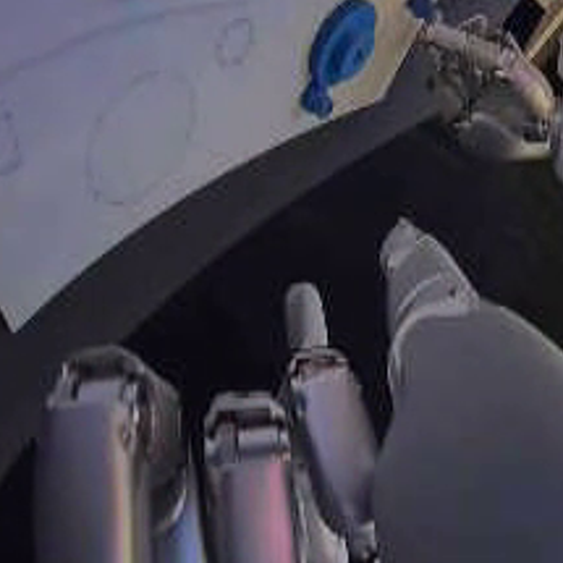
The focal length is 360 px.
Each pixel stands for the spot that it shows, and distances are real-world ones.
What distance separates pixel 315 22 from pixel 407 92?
312 mm

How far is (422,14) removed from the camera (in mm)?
270

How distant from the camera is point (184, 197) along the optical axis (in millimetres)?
262

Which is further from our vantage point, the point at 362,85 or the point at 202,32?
the point at 362,85

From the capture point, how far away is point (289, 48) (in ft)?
0.728

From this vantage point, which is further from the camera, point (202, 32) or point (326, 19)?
point (326, 19)

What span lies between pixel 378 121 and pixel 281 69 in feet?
0.935

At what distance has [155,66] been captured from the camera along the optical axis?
158mm

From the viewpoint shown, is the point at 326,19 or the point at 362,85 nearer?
the point at 326,19

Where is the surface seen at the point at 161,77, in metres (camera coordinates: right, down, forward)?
(-0.062, -0.078, 0.165)

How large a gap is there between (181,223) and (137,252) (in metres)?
0.041

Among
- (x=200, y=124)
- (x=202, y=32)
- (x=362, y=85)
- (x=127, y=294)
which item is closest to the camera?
(x=202, y=32)

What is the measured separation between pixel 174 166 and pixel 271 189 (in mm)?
163

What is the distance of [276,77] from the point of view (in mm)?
235

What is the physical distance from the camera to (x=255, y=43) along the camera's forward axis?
0.197 metres

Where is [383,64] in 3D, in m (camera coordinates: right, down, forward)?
(0.093, -0.185, 0.339)

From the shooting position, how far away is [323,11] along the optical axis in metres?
0.218

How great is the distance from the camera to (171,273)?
0.308 m

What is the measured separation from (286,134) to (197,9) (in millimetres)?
154

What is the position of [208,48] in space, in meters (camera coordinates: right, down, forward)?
(-0.043, -0.095, 0.175)

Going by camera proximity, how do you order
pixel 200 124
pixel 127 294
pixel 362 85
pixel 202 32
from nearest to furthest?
1. pixel 202 32
2. pixel 200 124
3. pixel 127 294
4. pixel 362 85

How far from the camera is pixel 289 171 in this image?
0.373 m
